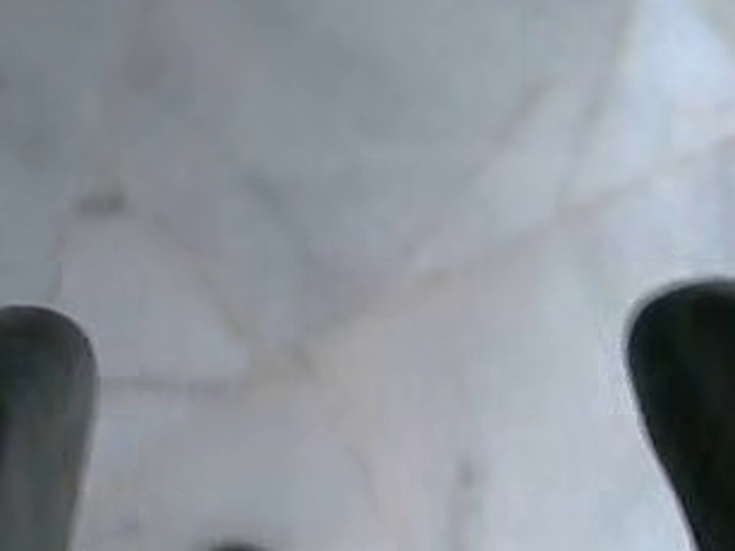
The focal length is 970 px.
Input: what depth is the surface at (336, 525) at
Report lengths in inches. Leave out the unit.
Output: 23.5
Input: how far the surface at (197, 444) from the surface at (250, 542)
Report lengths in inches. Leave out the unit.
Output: 2.8
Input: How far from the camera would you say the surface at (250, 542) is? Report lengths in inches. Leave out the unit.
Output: 23.2
